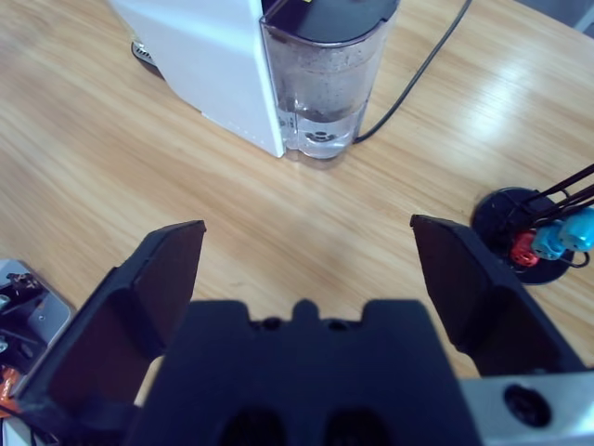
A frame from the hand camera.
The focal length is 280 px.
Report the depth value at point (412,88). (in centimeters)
Approx. 36.2 centimeters.
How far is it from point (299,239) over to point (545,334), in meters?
Approx. 0.260 meters.
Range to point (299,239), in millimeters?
Approx. 312 millimeters.
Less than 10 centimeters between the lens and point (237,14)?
No.
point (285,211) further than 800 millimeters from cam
No.
